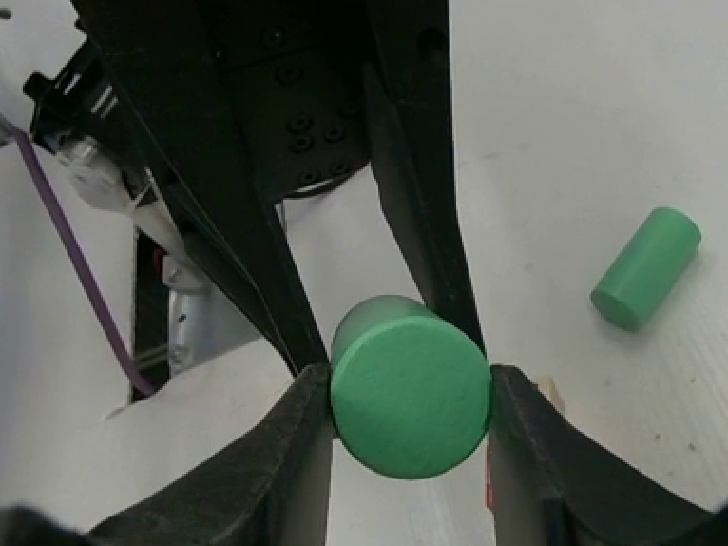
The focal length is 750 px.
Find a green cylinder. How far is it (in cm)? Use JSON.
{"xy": [660, 252], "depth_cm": 36.7}
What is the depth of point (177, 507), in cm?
8.0
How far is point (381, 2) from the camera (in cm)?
16.3
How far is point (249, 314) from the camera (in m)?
0.205
